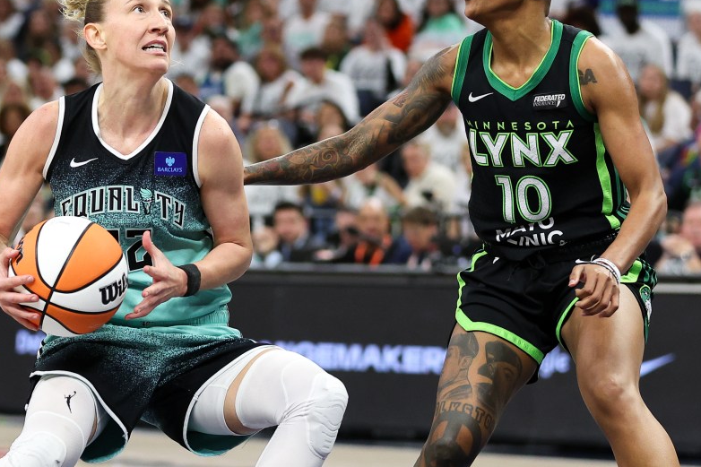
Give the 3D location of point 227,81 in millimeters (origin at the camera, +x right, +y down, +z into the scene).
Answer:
(-1236, -1529, 13605)

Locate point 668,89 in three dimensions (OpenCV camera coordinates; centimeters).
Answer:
(262, -119, 1128)

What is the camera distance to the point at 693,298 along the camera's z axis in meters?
8.67

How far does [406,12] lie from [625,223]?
9866 mm

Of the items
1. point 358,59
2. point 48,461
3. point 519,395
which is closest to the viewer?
point 48,461

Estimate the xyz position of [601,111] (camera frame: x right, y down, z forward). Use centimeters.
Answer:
(81, -39, 441)

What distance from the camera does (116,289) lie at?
4.02m

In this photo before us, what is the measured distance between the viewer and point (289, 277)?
9665mm

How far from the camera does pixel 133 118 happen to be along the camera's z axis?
4359 millimetres

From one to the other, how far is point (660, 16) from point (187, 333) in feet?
31.5

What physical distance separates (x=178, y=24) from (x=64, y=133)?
1166cm

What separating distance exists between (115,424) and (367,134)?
4.71ft

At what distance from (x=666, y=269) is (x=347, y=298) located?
85.0 inches

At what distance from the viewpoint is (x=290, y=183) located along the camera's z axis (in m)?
4.95

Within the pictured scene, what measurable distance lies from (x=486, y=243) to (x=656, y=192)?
674 mm

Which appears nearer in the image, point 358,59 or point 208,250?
point 208,250

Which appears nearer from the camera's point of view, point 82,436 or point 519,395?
point 82,436

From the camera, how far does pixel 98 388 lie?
413 cm

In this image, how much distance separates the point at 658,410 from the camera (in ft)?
28.6

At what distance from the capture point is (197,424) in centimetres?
430

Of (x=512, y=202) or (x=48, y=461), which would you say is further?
(x=512, y=202)

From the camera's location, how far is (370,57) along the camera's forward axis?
13.0 m

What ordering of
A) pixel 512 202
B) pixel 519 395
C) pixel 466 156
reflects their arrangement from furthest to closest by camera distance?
pixel 466 156 > pixel 519 395 > pixel 512 202
